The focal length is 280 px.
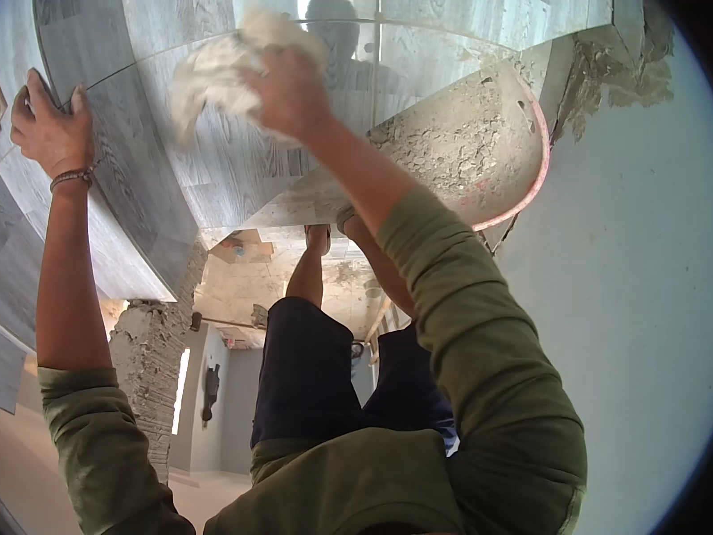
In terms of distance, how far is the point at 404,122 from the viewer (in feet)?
1.86

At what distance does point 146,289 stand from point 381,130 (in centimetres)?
60.7

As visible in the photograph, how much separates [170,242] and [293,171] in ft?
0.88

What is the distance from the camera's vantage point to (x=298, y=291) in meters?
0.77

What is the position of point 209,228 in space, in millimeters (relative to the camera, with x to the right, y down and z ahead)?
(-335, -90, 558)

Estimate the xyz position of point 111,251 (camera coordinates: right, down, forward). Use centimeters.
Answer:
(-38.9, -2.4, 30.8)

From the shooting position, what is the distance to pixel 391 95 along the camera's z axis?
0.37 meters

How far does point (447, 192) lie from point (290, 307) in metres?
0.52

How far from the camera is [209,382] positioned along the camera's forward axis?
366.2 cm

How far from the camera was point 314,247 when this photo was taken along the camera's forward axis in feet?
3.12

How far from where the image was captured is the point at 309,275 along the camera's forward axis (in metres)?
0.84

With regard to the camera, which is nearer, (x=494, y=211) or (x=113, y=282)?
(x=113, y=282)

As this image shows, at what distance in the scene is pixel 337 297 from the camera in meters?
3.80

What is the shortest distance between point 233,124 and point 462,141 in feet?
1.74

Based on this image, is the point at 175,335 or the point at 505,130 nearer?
the point at 175,335

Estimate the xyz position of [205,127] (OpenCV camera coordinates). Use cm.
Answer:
(-24.9, -23.8, 36.7)

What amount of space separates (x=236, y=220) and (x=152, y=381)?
378mm

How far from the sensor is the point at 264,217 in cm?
80.5

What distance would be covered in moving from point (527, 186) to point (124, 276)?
3.006 ft

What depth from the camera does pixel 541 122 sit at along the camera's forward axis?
1.484ft
